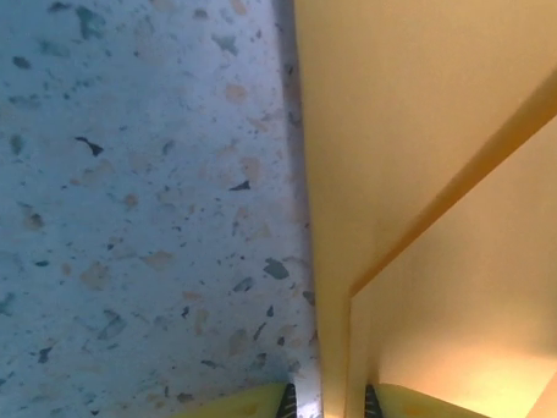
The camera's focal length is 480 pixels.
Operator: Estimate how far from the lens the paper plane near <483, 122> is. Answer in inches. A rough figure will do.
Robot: About 3 inches
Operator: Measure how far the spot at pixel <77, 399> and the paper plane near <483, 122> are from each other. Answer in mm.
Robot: About 79 millimetres
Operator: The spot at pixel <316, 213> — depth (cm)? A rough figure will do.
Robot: About 8 centimetres
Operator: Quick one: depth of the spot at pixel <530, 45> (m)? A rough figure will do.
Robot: About 0.07 metres
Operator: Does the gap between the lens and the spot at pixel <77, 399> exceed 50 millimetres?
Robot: Yes
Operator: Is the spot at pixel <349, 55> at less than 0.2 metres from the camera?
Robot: Yes
